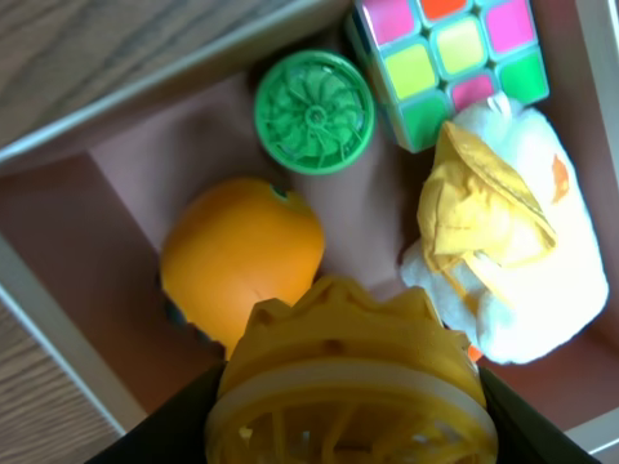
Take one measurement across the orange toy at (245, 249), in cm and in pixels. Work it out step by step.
True size: about 6.5 cm
Endpoints: (177, 306), (304, 202)
Size in the image = sqrt((304 - 177)^2 + (306 - 202)^2) = 164 px
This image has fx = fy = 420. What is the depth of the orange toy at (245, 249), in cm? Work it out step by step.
Depth = focal length * true size / size in the image = 420 * 6.5 / 164 = 16.6 cm
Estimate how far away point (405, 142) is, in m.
0.157
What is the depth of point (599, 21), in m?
0.116
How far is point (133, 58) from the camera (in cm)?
18.3
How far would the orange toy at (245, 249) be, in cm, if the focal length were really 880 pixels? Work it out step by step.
Depth = focal length * true size / size in the image = 880 * 6.5 / 164 = 34.9 cm
